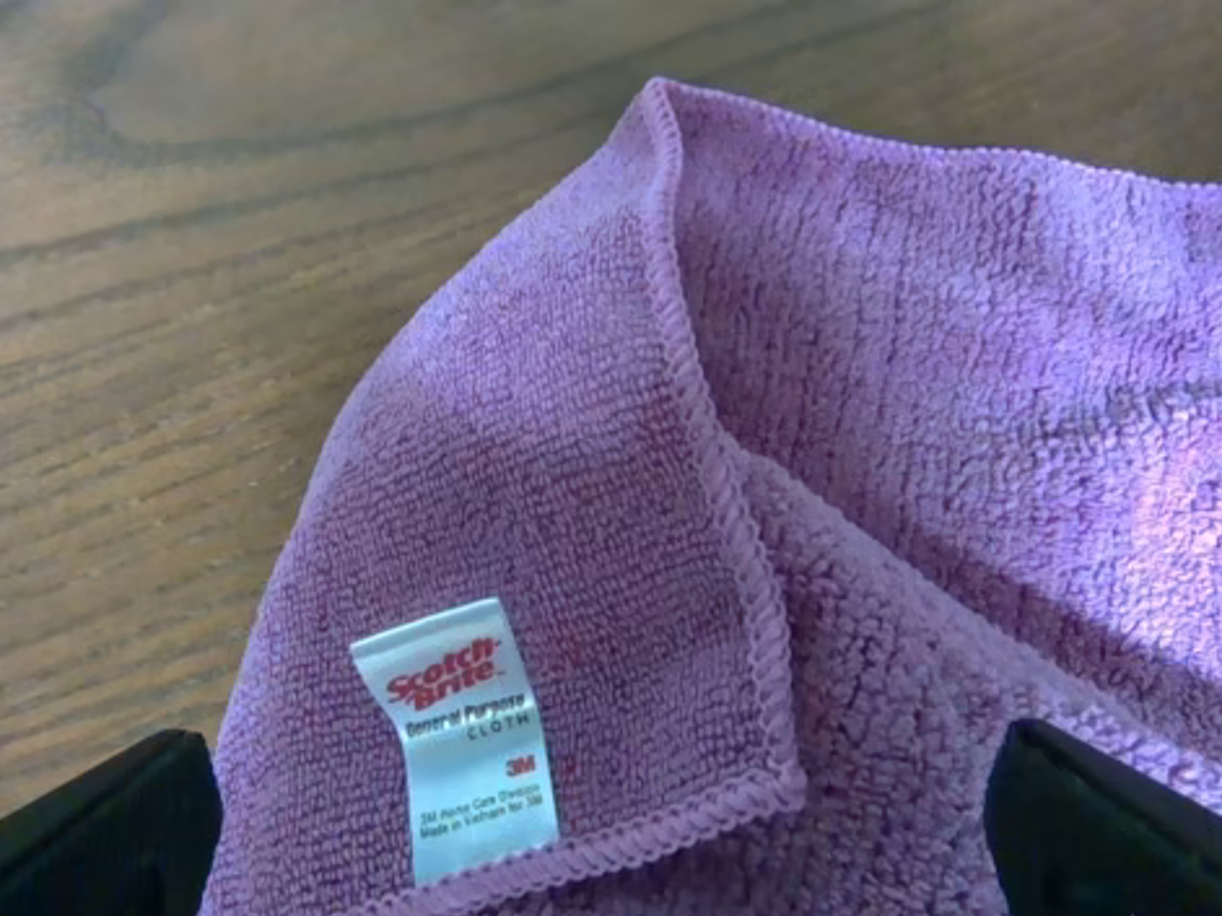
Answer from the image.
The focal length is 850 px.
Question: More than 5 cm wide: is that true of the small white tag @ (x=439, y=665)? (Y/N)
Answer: N

